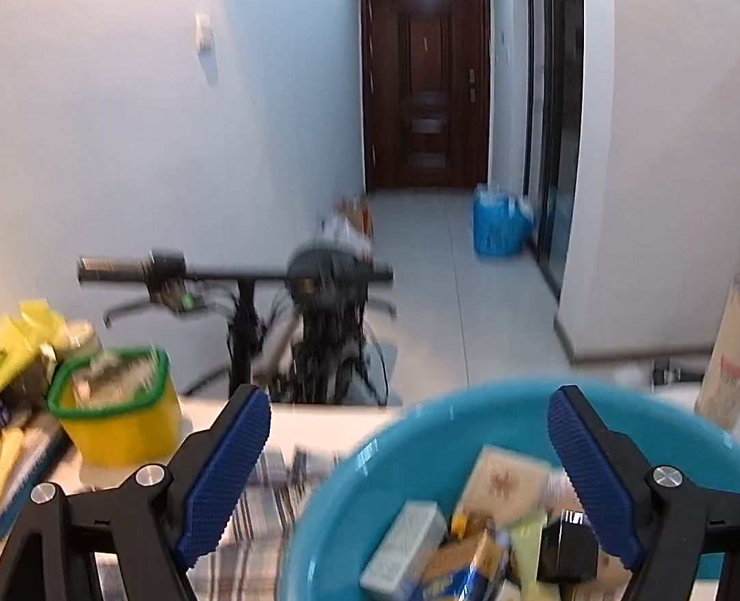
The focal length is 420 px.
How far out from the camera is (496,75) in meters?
3.148

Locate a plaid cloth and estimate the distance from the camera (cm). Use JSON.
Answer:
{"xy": [247, 587], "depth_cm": 25.4}

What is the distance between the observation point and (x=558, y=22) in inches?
69.58

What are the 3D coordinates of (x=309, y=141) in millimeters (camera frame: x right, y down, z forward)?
(-334, -833, 2090)

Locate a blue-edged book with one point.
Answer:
(28,471)

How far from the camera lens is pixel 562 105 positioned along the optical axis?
77.86 inches

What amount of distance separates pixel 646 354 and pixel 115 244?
1.943 meters

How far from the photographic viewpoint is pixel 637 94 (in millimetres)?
1066

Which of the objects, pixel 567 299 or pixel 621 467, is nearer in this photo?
pixel 621 467

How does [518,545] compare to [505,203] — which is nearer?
[518,545]

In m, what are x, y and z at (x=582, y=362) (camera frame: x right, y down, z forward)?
(0.888, 0.275, 1.596)

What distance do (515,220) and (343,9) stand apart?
6.582 feet

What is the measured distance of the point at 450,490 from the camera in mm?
306

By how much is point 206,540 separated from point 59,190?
76.6 cm

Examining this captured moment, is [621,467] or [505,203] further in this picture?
[505,203]

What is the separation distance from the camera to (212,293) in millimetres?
545

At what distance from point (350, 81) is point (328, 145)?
3.150 feet

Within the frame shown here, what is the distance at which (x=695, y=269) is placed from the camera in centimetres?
132.0

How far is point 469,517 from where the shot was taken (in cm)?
28.2
